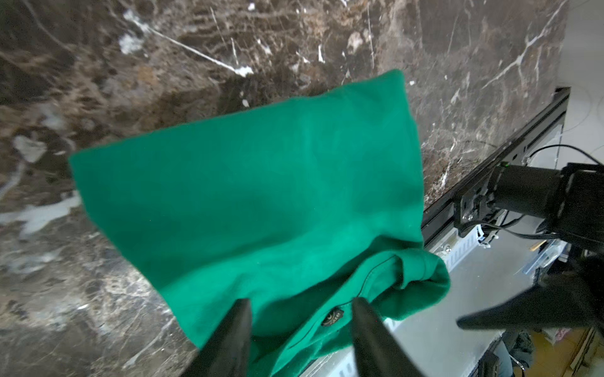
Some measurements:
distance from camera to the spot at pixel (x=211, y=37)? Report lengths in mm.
118 millimeters
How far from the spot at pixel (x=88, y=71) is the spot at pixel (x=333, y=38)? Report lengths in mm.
144 millimeters
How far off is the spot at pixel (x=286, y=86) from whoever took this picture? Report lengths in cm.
14.4 centimeters
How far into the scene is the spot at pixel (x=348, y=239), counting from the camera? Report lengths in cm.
15.6 centimeters
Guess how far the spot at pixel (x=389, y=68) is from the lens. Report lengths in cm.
18.5 centimeters
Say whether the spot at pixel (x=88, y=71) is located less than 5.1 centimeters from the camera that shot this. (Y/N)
N
